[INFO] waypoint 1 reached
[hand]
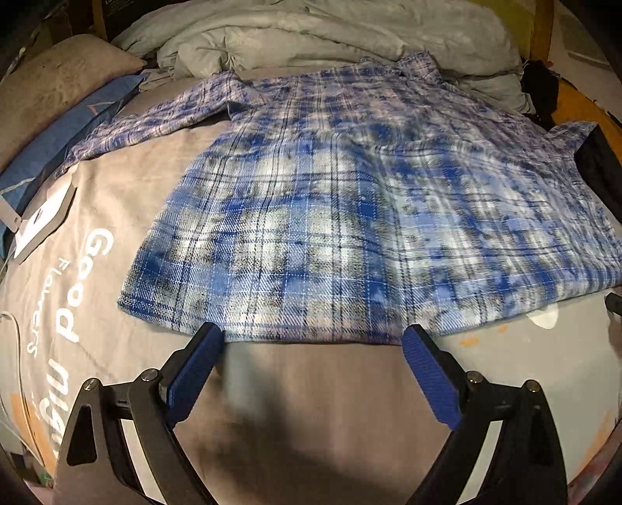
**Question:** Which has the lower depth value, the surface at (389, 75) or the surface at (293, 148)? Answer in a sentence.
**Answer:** Of the two, the surface at (389, 75) and the surface at (293, 148), the one nearest the camera is the surface at (293, 148).

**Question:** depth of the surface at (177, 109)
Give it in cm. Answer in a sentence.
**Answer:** The surface at (177, 109) appears at a camera distance of 29.3 cm.

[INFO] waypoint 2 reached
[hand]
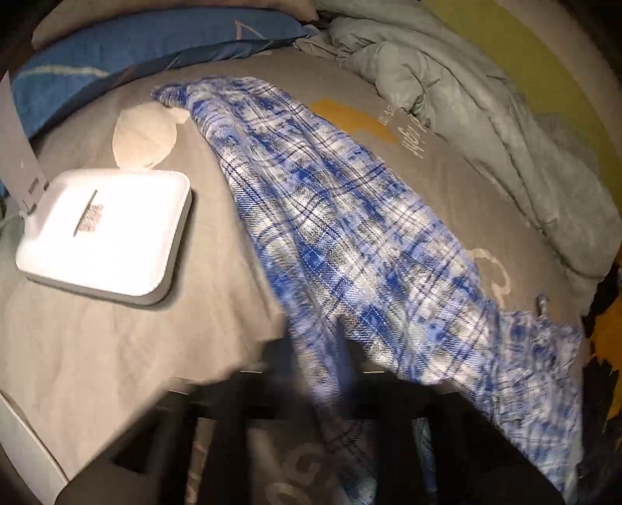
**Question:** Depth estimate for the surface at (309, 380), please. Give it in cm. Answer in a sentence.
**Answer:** The surface at (309, 380) lies at roughly 10.8 cm from the camera.

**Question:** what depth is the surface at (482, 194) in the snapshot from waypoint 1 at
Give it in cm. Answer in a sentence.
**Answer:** The camera sees the surface at (482, 194) in the snapshot from waypoint 1 at a depth of 16.7 cm.

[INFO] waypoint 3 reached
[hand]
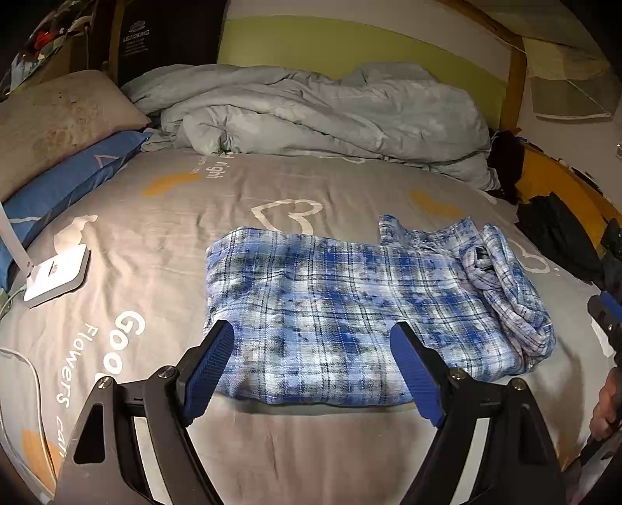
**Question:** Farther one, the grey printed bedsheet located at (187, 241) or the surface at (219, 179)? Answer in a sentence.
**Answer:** Ranking the grey printed bedsheet located at (187, 241) and the surface at (219, 179) by depth, the farther comes out as the surface at (219, 179).

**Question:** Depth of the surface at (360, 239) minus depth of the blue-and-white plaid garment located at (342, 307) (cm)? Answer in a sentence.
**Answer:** The depth gap between the blue-and-white plaid garment located at (342, 307) and the farther surface at (360, 239) is 14.1 cm.

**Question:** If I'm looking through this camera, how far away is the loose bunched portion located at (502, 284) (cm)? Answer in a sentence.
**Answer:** Along the camera's viewing axis, the loose bunched portion located at (502, 284) is 18.5 cm out.

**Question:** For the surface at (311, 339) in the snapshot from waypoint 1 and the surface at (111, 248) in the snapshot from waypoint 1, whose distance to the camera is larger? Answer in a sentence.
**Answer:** When the surface at (311, 339) in the snapshot from waypoint 1 and the surface at (111, 248) in the snapshot from waypoint 1 are compared by camera distance, the farther is the surface at (111, 248) in the snapshot from waypoint 1.

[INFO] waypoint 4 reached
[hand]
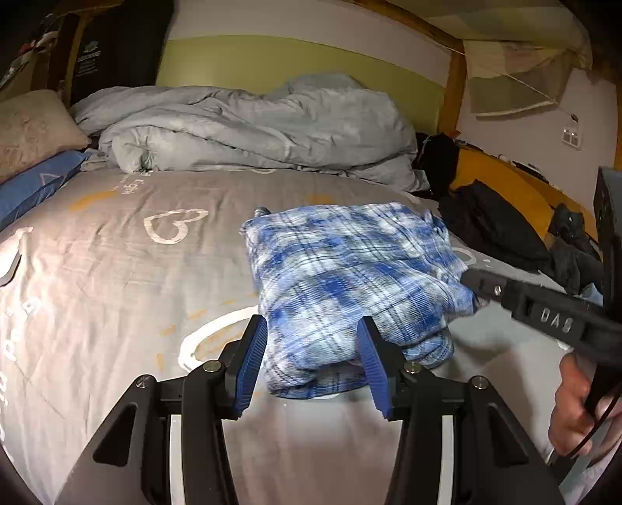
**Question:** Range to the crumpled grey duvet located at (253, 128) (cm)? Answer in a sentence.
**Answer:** The crumpled grey duvet located at (253, 128) has a depth from the camera of 61.3 cm.

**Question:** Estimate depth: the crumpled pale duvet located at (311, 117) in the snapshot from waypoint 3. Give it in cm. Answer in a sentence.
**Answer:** Along the camera's viewing axis, the crumpled pale duvet located at (311, 117) in the snapshot from waypoint 3 is 55.0 cm out.

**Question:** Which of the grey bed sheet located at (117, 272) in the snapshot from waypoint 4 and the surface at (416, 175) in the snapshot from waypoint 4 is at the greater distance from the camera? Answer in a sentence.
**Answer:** As for the grey bed sheet located at (117, 272) in the snapshot from waypoint 4 and the surface at (416, 175) in the snapshot from waypoint 4, the farther away is the surface at (416, 175) in the snapshot from waypoint 4.

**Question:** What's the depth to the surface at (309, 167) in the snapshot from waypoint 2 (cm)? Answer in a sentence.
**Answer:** In camera coordinates, the surface at (309, 167) in the snapshot from waypoint 2 has a depth of 18.3 cm.

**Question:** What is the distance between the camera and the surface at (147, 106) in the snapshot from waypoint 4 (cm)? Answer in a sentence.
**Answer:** Judging by eye, the surface at (147, 106) in the snapshot from waypoint 4 is 52.3 cm from the camera.

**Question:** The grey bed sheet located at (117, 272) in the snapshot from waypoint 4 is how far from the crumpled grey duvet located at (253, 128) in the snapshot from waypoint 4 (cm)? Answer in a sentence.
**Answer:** From the crumpled grey duvet located at (253, 128) in the snapshot from waypoint 4 to the grey bed sheet located at (117, 272) in the snapshot from waypoint 4 it is 55.8 cm.

